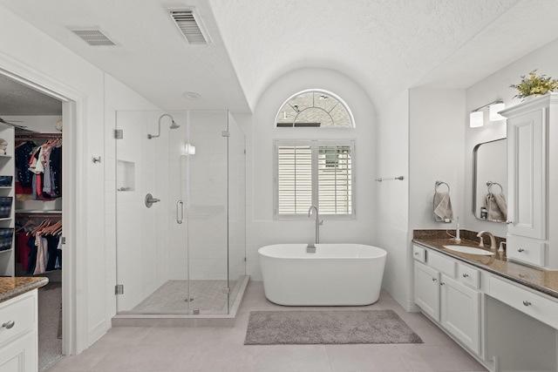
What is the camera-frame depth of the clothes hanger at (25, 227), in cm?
441.0
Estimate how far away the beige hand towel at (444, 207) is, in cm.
353.1
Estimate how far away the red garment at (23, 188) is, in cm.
423.8
